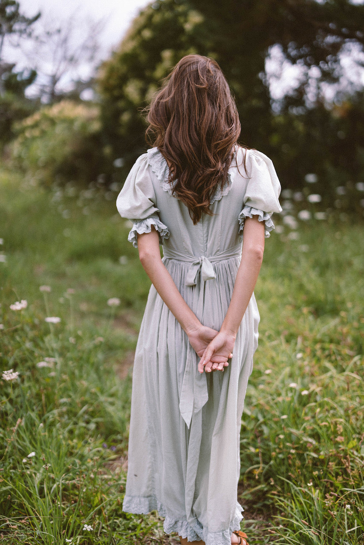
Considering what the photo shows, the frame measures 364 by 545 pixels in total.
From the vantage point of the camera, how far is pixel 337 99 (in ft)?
21.6

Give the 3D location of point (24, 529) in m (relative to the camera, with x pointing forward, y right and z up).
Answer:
(1.67, -0.65, -1.06)

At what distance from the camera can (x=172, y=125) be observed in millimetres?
1423

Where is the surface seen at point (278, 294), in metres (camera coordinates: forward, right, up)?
(3.71, 0.88, -0.20)

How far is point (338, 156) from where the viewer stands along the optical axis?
22.6ft

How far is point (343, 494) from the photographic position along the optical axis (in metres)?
1.75

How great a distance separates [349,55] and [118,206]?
18.2 feet

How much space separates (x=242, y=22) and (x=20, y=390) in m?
4.94

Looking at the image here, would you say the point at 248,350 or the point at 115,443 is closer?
the point at 248,350

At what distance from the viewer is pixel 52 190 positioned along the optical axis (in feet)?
26.6

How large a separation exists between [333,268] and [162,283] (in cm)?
312

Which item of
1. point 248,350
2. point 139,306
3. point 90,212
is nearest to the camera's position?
point 248,350

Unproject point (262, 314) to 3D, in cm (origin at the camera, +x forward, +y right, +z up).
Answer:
(336, 67, -35)

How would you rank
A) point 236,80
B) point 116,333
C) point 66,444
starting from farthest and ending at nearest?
point 236,80
point 116,333
point 66,444

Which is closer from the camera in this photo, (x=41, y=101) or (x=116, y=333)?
(x=116, y=333)

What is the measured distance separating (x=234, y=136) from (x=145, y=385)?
39.6 inches

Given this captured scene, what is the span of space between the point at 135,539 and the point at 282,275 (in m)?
2.91

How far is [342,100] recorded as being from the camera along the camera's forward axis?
6.66 m

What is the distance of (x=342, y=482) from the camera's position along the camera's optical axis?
1.84 meters

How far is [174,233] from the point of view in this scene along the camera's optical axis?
155 cm

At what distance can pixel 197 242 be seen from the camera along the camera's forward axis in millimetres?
1537

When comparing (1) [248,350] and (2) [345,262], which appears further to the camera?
(2) [345,262]

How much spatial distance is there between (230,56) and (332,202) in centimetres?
264
